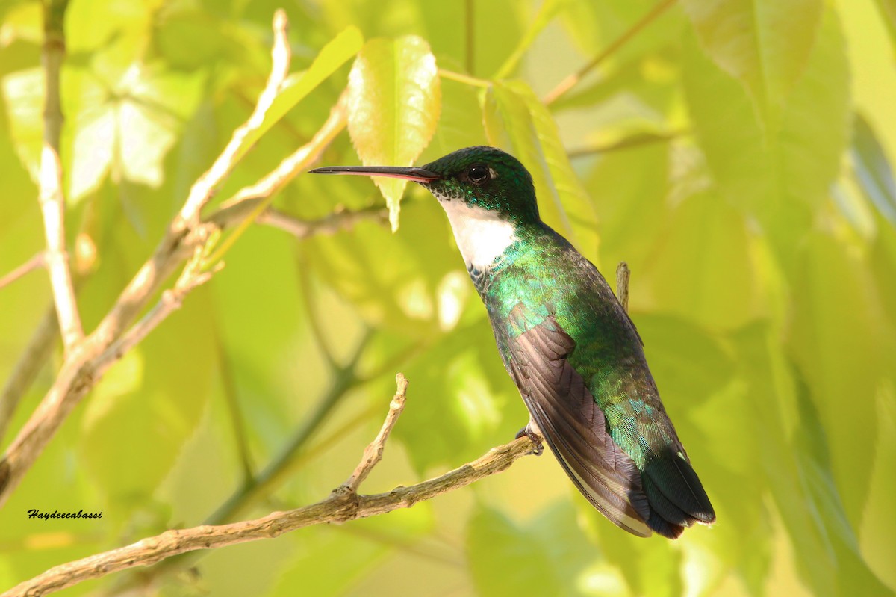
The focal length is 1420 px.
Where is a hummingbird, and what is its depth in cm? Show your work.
Position in the image: (565, 344)
Edges: (451, 153), (680, 533)
Size in the image = √((680 − 451)² + (533 − 153)²) = 444 px
True size ≈ 8.2 cm
Distance from the camera = focal length × true size ÷ size in the image = 1420 × 8.2 ÷ 444 = 26.2 cm
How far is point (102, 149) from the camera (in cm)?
35.9
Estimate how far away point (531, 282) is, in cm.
26.7
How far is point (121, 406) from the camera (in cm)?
36.4
